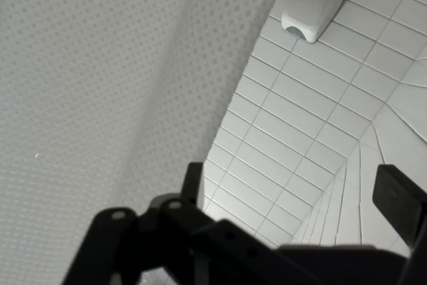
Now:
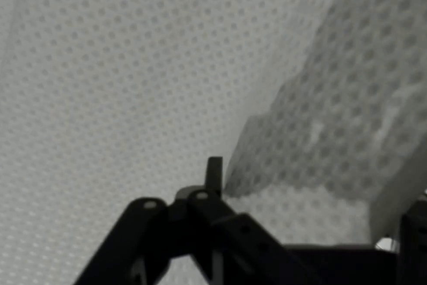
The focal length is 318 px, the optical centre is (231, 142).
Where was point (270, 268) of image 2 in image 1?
on the gripper
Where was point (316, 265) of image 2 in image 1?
on the gripper
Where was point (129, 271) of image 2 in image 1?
on the gripper
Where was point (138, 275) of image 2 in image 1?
on the gripper
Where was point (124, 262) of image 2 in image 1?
on the gripper
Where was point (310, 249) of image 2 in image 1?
on the gripper
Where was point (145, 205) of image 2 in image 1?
on the gripper
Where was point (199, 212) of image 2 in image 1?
on the gripper
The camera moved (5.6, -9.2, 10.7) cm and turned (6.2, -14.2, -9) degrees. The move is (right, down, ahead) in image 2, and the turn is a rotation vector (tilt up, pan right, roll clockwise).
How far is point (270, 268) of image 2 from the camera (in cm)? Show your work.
In image 1: it moves with the camera, so can't triangulate
Depth ≈ 7.7 cm
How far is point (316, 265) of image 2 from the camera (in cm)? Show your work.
In image 1: it moves with the camera, so can't triangulate
Depth ≈ 8.9 cm
